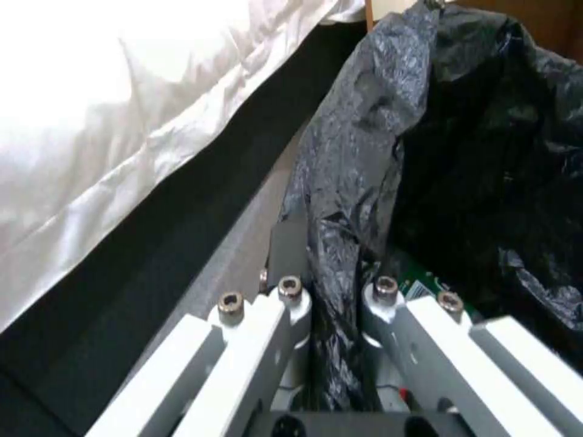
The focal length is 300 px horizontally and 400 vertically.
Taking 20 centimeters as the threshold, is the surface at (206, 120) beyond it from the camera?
Yes
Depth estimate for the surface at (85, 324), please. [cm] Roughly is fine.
27
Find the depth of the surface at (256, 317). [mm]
86
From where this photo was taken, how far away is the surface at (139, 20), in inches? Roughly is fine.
10
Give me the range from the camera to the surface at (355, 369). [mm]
97
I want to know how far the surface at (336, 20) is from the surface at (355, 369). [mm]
641
